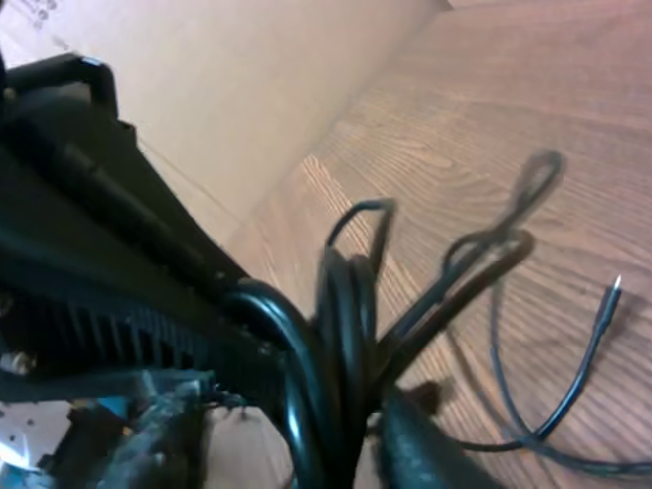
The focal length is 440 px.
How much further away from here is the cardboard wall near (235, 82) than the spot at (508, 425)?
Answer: The gap is 0.598 meters.
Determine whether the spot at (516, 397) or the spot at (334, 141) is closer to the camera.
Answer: The spot at (516, 397) is closer.
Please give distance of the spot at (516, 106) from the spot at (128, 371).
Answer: The distance is about 0.507 meters.
